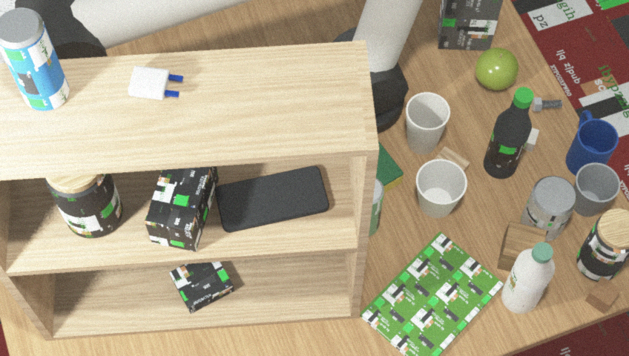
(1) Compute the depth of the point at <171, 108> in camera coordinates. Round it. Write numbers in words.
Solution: Four feet.
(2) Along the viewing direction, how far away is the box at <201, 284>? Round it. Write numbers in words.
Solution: Five feet.
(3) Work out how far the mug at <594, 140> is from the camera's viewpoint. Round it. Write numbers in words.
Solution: Six feet.
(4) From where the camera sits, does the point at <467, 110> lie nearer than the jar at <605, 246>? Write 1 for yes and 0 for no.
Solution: 0
